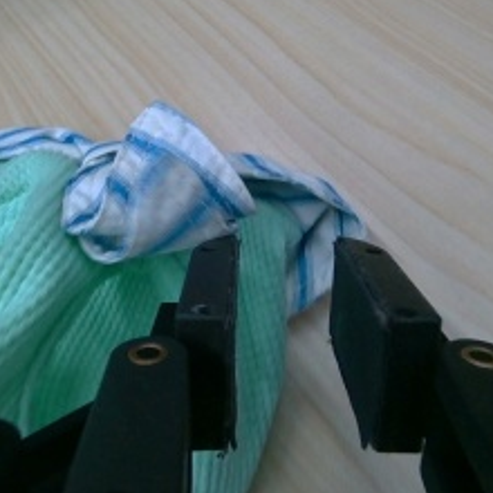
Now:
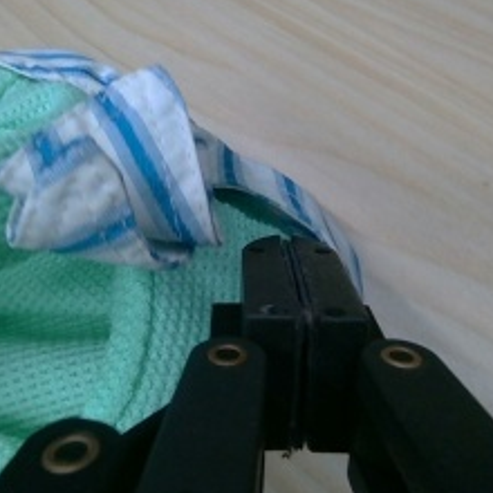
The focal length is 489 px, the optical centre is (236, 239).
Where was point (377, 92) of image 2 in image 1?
out of view
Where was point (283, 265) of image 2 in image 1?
on the gripper
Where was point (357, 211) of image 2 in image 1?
out of view
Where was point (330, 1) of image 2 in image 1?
out of view
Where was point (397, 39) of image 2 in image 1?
out of view
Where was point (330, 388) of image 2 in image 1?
on the gripper
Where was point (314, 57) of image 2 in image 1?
out of view
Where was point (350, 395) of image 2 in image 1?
on the gripper
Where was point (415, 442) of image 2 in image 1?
on the gripper
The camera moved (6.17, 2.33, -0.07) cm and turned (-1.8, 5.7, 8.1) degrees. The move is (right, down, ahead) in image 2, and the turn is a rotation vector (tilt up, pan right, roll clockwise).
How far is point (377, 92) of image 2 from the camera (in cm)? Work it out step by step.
Match in image 1: out of view, so can't triangulate
Depth ≈ 16.1 cm
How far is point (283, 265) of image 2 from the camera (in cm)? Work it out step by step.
Match in image 1: it moves with the camera, so can't triangulate
Depth ≈ 8.7 cm
